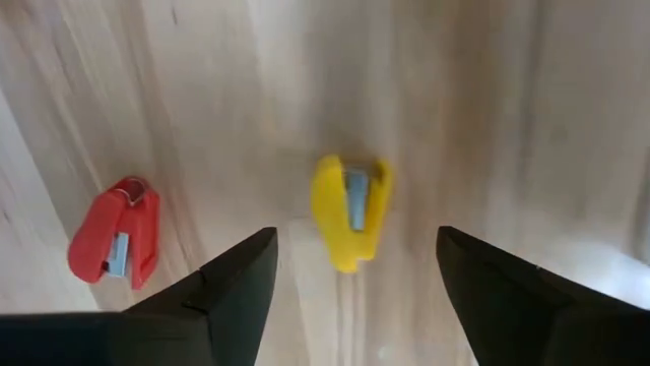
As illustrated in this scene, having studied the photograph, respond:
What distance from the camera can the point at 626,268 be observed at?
0.429 feet

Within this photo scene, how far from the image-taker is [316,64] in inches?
4.09

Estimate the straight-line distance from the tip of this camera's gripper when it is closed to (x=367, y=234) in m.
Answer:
0.002

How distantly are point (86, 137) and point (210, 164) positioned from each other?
4.3 cm

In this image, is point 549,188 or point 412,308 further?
point 412,308

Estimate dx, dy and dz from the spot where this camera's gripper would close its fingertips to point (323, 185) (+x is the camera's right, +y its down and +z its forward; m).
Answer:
(-0.013, -0.018, -0.007)

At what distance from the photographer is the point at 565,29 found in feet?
0.327

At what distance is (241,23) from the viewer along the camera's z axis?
100 millimetres

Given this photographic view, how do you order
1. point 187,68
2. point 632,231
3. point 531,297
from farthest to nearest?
1. point 632,231
2. point 187,68
3. point 531,297

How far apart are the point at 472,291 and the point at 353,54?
7.7 cm

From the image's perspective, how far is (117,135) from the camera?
113mm

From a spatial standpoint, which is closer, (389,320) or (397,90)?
(397,90)

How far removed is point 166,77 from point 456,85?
94 mm

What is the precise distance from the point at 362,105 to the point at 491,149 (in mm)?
48

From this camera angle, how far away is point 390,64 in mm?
104

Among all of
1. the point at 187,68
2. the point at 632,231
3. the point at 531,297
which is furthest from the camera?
the point at 632,231

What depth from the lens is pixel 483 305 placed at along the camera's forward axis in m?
0.079

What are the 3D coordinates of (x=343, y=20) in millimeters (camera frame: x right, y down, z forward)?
(4, -49, 99)

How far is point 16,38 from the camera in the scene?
0.101 metres

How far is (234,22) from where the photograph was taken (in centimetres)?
10.0

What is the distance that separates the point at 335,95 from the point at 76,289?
0.135m

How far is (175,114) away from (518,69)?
4.46 inches

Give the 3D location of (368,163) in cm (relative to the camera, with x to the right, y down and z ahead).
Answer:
(1.3, -0.7, 11.6)

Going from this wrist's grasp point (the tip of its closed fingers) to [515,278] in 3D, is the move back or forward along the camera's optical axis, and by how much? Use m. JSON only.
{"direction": "back", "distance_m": 0.040}

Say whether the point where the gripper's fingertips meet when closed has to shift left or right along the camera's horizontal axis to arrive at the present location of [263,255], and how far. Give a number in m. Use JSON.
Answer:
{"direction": "left", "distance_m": 0.029}

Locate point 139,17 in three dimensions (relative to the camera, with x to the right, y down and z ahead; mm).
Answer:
(-59, -51, 99)
